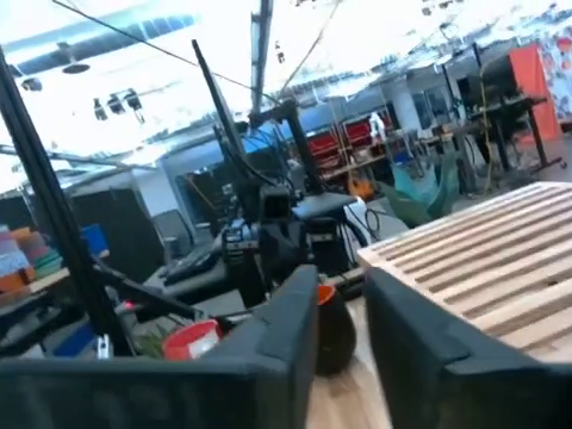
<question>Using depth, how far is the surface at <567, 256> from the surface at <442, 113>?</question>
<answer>570 centimeters</answer>
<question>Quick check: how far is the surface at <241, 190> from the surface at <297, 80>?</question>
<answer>512 centimeters</answer>
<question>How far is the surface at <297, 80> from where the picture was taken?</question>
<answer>546 centimeters</answer>
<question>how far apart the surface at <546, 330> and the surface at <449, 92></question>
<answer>588 centimeters</answer>
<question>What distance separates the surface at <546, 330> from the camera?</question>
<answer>20 centimeters</answer>
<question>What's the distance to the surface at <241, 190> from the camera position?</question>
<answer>69 centimeters</answer>
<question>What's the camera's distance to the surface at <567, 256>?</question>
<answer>28 centimeters</answer>
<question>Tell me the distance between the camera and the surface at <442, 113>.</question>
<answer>540 centimeters</answer>
